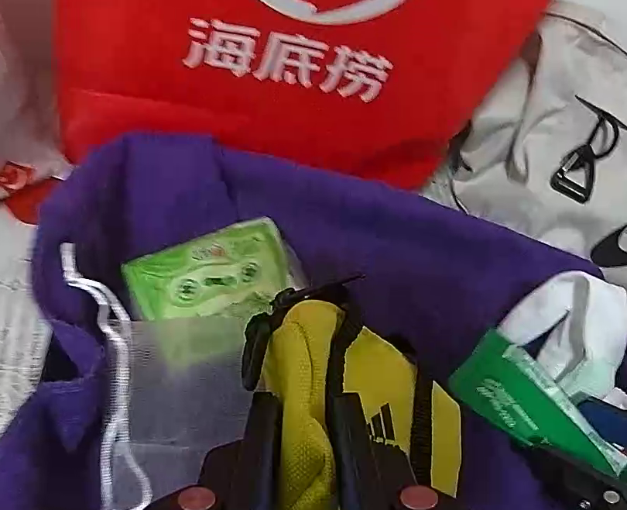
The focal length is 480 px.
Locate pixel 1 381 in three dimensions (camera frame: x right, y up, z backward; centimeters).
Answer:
(-13.5, -5.3, -16.8)

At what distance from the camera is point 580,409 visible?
0.21 metres

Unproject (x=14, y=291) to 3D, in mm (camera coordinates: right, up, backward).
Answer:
(-141, -15, -192)

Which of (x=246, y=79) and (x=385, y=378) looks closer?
(x=385, y=378)

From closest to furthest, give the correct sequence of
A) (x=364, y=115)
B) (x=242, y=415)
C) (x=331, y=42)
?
(x=242, y=415)
(x=331, y=42)
(x=364, y=115)

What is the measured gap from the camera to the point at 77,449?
147 millimetres

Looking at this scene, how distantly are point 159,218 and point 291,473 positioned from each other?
0.16 m

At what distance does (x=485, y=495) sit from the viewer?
0.629 ft

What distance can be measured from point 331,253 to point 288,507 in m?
0.17

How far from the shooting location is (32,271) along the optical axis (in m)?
0.16

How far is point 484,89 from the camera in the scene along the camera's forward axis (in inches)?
9.30

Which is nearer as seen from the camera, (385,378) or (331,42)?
(385,378)

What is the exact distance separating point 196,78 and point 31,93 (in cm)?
10.0

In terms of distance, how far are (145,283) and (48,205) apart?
53mm

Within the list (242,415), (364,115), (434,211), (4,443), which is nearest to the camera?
(4,443)

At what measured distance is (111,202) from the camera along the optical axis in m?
0.20

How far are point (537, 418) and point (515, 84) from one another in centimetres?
21.0

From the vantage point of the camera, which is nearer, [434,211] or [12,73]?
[12,73]

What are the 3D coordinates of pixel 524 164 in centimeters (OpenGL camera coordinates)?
(13.9, 6.1, -29.0)

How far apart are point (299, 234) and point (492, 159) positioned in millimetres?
151

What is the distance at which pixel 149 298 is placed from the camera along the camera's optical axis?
7.31 inches

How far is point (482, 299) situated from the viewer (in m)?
0.28

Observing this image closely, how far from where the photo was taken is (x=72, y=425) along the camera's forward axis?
0.476ft
